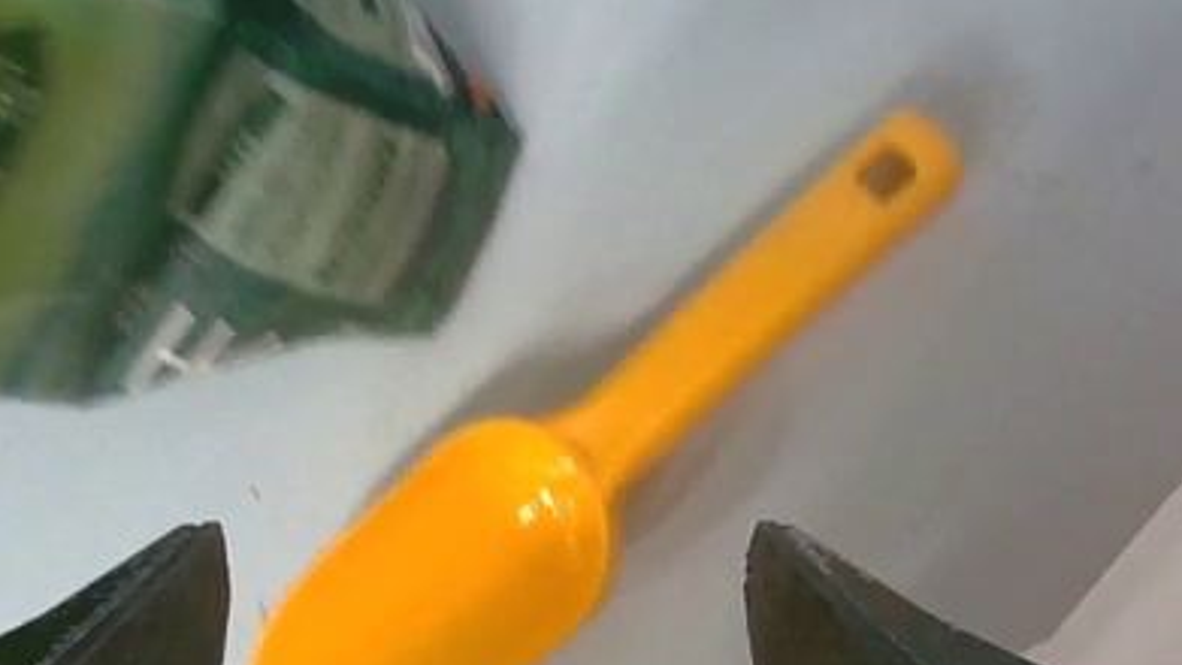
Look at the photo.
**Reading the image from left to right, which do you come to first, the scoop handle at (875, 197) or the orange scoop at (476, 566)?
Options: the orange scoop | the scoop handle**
the orange scoop

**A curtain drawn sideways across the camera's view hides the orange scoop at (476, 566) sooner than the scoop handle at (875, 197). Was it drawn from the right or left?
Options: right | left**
left

